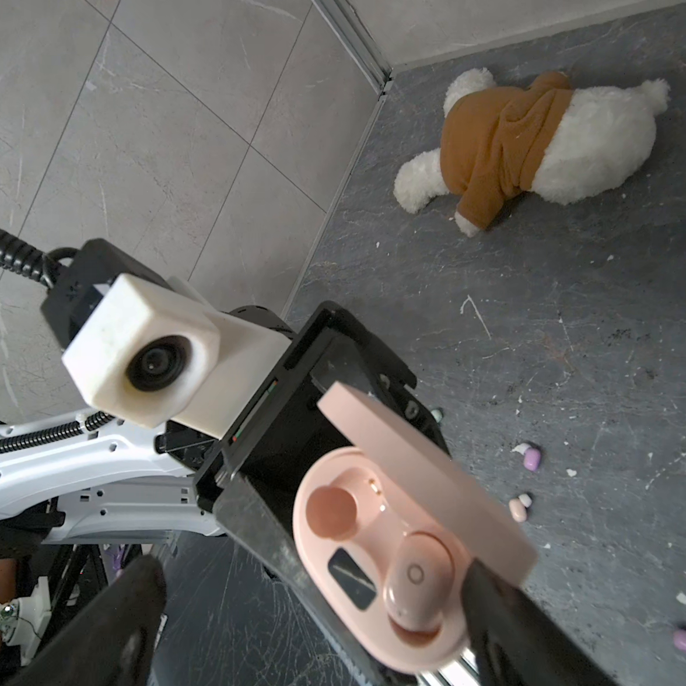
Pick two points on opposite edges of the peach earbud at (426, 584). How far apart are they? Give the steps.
True size ≈ 1.6 cm
Edge pixels: (386, 573), (449, 591)
Size in pixels = √((449 − 386)² + (591 − 573)²) = 66 px
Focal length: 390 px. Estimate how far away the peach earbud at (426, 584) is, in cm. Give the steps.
Distance = focal length × true size ÷ size in pixels = 390 × 1.6 ÷ 66 = 9.5 cm
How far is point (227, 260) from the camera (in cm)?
76.3
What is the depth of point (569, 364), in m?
0.420
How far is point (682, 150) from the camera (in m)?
0.406
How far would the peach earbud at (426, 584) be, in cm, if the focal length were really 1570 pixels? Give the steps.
Distance = focal length × true size ÷ size in pixels = 1570 × 1.6 ÷ 66 = 38.1 cm
